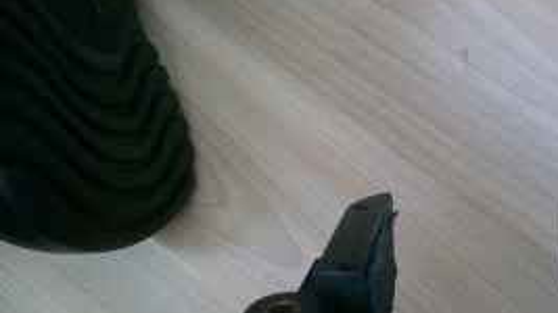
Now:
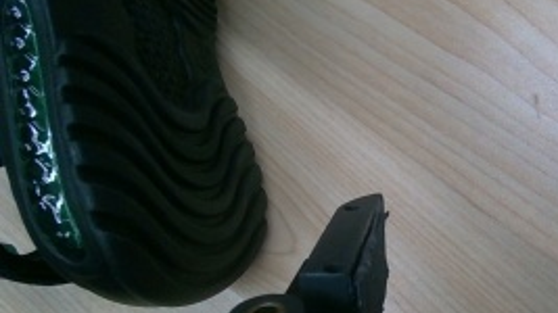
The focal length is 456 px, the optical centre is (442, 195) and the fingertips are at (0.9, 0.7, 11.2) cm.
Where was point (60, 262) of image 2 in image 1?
out of view
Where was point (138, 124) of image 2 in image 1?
[38, 59]
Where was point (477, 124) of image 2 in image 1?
[408, 77]
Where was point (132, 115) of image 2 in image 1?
[30, 50]
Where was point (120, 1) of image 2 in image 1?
out of view
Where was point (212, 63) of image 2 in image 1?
[127, 6]
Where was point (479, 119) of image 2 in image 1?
[410, 73]
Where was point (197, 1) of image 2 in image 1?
out of view
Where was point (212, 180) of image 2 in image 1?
[128, 125]
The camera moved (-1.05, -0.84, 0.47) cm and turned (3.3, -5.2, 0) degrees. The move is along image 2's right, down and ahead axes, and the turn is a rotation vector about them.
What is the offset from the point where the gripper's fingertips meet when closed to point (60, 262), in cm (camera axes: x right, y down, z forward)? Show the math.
In image 1: out of view, so can't triangulate
Depth ≈ 11.3 cm
Right of the camera = (x - centre x) * depth / focal length = (60 - 442) * 11.3 / 456 = -9.5 cm
Down from the camera = (y - centre y) * depth / focal length = (262 - 195) * 11.3 / 456 = 1.7 cm
From the fingertips = (right, down, depth) - fingertips = (-9.5, 1.7, 11.3) - (0.9, 0.7, 11.2) = (-10.4, 1.0, 0.1) cm
If I closed now, would that point be between the fingertips? no
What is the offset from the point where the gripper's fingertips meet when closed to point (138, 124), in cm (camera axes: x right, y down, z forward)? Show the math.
In image 1: (38, 59)
Lens distortion: small
Corrected for the turn = (38, 59) rotated by (-3.3, 5.2, 0) degrees = (112, 96)
Shift in y = 96 - 124 = -28 px
Pixels from centre = 96 - 195 = -99 px
Depth = (focal length * move down - pixels from centre * move ahead) / shift = (456 * (-0.84) - (-99) * 0.47) / (-28) = (-383.04 - (-46.53)) / (-28) = -336.51 / (-28) = 12.0 cm
Right of the camera = (x - centre x) * depth / focal length = (138 - 442) * 12.0 / 456 = -8.0 cm
Down from the camera = (y - centre y) * depth / focal length = (124 - 195) * 12.0 / 456 = -1.9 cm
From the fingertips = (right, down, depth) - fingertips = (-8.0, -1.9, 12.0) - (0.9, 0.7, 11.2) = (-8.9, -2.6, 0.8) cm
If I closed now, would that point be between the fingertips? no
